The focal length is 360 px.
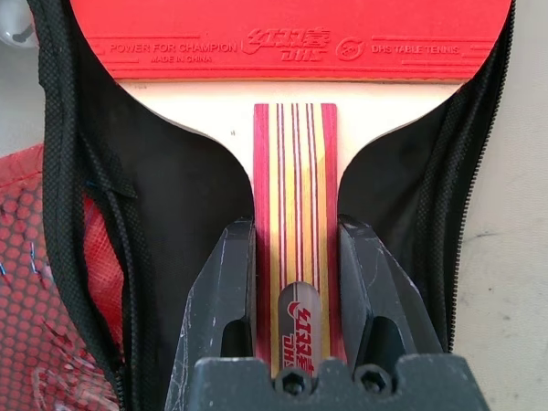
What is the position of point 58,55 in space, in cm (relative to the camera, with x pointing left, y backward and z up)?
(7.0, -11.4, 4.9)

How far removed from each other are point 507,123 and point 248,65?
0.110 meters

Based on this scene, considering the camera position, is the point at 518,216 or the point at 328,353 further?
the point at 518,216

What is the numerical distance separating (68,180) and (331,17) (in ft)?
0.319

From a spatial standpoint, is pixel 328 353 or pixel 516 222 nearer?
pixel 328 353

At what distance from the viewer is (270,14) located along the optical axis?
0.353 feet

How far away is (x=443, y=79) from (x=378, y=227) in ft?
0.181

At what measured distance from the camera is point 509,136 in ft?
0.481

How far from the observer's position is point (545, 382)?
5.56 inches

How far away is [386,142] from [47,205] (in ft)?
0.397

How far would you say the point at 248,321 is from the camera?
0.243 feet

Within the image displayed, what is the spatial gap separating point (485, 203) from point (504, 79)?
0.156 feet

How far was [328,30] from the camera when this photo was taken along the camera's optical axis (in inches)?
4.30

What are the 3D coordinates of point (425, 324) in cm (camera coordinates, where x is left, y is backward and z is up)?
(-3.1, -7.5, -2.5)

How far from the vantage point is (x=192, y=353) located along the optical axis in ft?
0.216

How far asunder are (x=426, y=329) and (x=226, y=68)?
0.088 meters

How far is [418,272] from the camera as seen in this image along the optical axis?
0.135 metres

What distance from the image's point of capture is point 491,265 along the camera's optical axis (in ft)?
0.469

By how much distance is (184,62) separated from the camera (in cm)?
10.7

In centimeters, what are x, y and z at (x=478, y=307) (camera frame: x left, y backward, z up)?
(-8.0, -14.2, -4.0)
